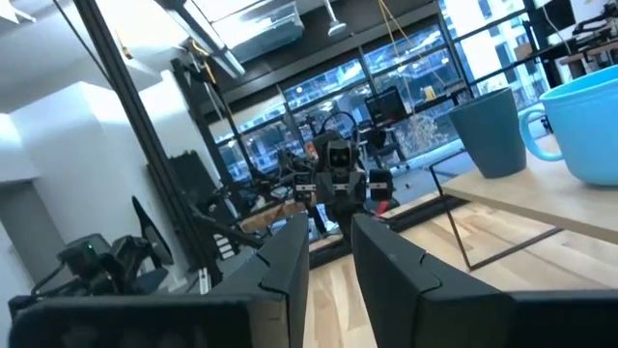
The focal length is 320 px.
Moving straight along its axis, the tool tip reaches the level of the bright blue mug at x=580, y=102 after 16 centimeters.
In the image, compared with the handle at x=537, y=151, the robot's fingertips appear lower.
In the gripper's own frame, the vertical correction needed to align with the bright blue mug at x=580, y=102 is 2 centimeters up.
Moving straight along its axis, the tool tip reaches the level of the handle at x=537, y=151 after 23 centimeters.
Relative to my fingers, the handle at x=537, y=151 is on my right.
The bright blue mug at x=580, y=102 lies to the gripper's right.
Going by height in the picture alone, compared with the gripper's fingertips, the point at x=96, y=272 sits lower.
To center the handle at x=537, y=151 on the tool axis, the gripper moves 24 centimeters right and 4 centimeters down.
